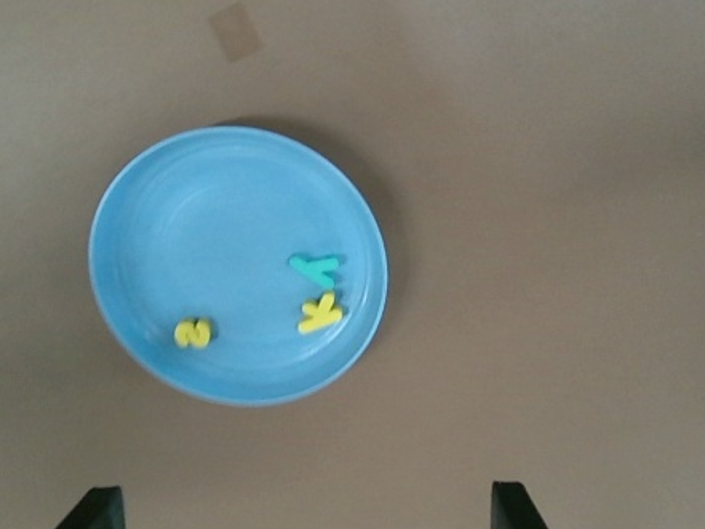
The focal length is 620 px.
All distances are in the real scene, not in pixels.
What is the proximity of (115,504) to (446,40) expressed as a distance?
32.1 centimetres

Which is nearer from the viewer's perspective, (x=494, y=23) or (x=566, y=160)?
(x=494, y=23)

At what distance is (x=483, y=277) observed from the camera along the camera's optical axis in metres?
0.43

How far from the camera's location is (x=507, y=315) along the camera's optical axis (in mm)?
443

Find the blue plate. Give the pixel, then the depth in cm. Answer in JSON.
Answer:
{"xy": [162, 198], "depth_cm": 41.0}

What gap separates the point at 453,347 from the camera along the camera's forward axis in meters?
0.45

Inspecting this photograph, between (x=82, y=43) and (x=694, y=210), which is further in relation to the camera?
(x=694, y=210)

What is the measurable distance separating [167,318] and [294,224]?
119 mm

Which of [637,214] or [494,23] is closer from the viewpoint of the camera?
[494,23]

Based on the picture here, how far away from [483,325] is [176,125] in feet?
0.83

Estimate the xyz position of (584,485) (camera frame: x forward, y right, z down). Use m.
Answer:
(0.497, 0.186, 0.177)

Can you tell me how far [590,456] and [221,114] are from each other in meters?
0.38

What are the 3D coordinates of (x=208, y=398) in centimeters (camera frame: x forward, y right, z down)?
(47.7, -11.1, 10.3)

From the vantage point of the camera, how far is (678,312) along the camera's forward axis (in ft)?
1.44

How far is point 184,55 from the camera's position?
38.3 centimetres

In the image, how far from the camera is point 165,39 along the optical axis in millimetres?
380

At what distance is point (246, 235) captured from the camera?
422mm

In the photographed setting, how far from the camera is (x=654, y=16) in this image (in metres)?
0.37
